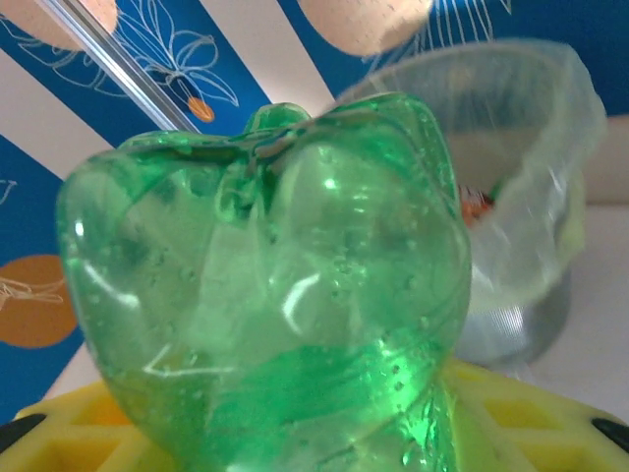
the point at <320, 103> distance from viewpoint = 60.3 centimetres.
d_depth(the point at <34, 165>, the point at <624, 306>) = 22.2 centimetres.
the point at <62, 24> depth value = 65.5 centimetres.
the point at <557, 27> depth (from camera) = 37.3 centimetres.
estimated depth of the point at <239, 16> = 53.1 centimetres.
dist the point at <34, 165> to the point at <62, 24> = 24.8 centimetres.
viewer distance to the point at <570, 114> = 24.9 centimetres.
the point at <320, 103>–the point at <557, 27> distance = 32.2 centimetres.
